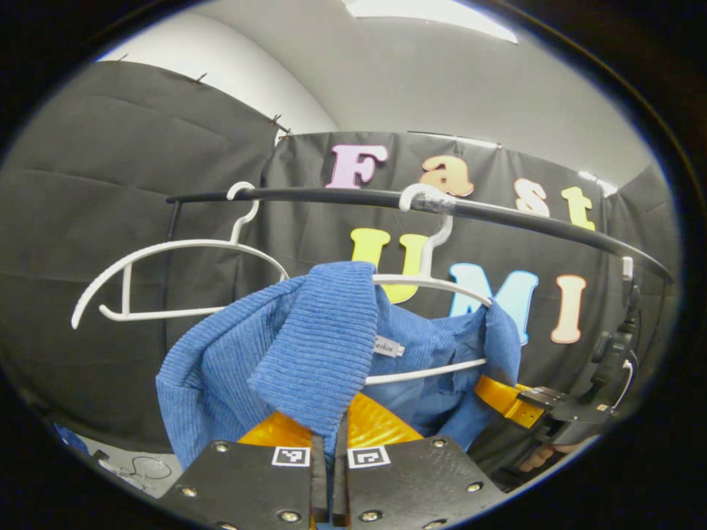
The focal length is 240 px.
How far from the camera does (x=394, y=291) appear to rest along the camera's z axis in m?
0.887

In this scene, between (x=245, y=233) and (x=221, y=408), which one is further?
(x=245, y=233)

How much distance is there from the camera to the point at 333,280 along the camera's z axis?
0.158 metres

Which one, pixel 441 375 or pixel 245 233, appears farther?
pixel 245 233

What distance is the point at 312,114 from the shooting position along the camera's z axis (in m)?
1.867

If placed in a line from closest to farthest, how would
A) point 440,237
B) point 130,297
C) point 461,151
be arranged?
point 440,237, point 130,297, point 461,151

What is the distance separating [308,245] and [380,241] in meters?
0.315

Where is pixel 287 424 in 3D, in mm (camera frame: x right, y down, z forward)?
(-29, 88, 85)

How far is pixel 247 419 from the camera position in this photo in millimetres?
132

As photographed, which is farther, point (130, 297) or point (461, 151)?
point (461, 151)

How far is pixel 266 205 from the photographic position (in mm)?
1052

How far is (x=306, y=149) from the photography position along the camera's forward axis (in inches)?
44.07

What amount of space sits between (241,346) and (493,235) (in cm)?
94.6

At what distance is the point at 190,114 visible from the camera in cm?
68.1

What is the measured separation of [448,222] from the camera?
216 millimetres

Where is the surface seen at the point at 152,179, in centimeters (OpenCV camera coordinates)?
(-78.5, -40.1, 61.5)

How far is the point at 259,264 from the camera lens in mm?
1023

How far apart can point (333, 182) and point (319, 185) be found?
2.62 inches

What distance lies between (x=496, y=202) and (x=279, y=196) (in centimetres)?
92.4

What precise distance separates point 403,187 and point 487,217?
855 millimetres

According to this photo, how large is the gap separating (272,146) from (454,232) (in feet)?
3.632

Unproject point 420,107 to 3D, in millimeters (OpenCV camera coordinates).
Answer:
(787, -1899, 1909)

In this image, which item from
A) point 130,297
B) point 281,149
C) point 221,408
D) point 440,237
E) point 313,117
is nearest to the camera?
point 221,408
